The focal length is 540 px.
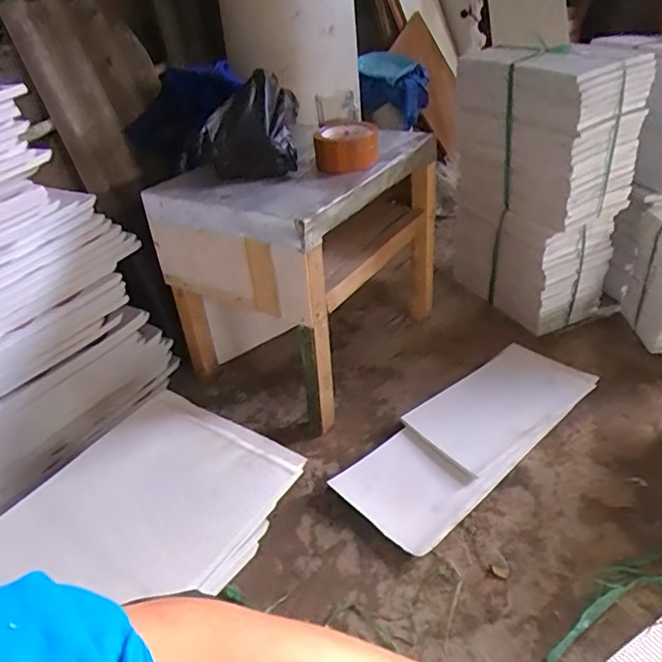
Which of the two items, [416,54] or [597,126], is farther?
[416,54]

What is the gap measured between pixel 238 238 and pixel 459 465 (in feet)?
1.53

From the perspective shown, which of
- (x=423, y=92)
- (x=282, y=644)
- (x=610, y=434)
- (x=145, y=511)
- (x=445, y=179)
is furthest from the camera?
(x=445, y=179)

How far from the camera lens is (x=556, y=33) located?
4.961ft

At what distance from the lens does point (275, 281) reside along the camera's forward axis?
80.3cm

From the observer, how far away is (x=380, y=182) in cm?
84.0

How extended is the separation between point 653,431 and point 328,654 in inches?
31.01

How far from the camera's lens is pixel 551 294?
3.386ft

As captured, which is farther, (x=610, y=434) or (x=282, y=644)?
(x=610, y=434)

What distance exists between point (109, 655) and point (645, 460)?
2.693 ft

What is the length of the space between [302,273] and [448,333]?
18.40 inches

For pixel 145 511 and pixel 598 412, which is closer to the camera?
pixel 145 511

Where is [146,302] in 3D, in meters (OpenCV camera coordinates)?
(-0.325, -0.050, 0.954)

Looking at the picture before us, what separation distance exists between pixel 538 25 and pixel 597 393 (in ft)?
3.74

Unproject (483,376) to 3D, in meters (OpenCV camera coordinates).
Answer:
(0.267, 0.079, 0.948)

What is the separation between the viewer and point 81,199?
0.93 m

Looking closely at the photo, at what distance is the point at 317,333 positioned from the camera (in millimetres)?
796

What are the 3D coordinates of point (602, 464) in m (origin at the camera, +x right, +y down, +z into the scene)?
(0.400, 0.197, 0.800)

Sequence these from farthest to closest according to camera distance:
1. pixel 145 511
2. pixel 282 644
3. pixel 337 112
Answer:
pixel 337 112 → pixel 145 511 → pixel 282 644

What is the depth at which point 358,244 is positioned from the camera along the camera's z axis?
95.4cm

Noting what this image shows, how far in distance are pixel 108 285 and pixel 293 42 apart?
1.998ft

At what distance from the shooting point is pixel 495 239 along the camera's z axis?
44.02 inches

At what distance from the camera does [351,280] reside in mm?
852
